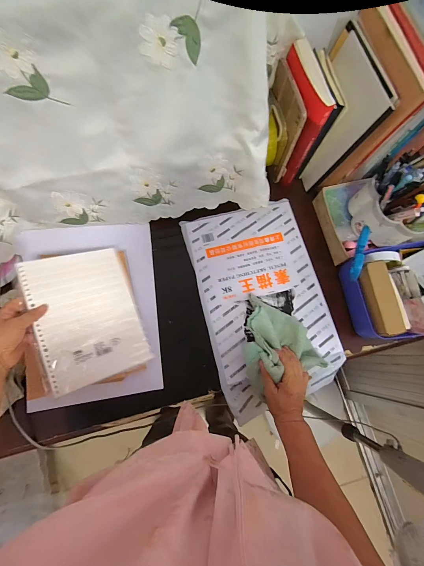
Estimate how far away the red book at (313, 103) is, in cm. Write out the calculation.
Endpoints: (298, 39), (293, 180)
Actual size ≈ 30.3 cm
Apparent size = √((298 − 293)² + (180 − 39)²) = 141 px
Focal length ≈ 270 px
Distance = focal length × actual size ÷ apparent size = 270 × 30.3 ÷ 141 = 58.0 cm
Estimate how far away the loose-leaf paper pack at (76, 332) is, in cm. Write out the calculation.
Endpoints: (74, 253), (100, 384)
Actual size ≈ 26.1 cm
Apparent size = √((100 − 74)² + (384 − 253)²) = 134 px
Distance = focal length × actual size ÷ apparent size = 270 × 26.1 ÷ 134 = 52.6 cm
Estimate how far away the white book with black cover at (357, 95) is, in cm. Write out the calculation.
Endpoints: (354, 21), (311, 190)
Actual size ≈ 37.2 cm
Apparent size = √((354 − 311)² + (190 − 21)²) = 174 px
Distance = focal length × actual size ÷ apparent size = 270 × 37.2 ÷ 174 = 57.7 cm
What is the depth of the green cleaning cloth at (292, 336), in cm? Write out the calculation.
Endpoints: (249, 295), (326, 366)
Actual size ≈ 21.1 cm
Apparent size = √((326 − 249)² + (366 − 295)²) = 105 px
Distance = focal length × actual size ÷ apparent size = 270 × 21.1 ÷ 105 = 54.3 cm
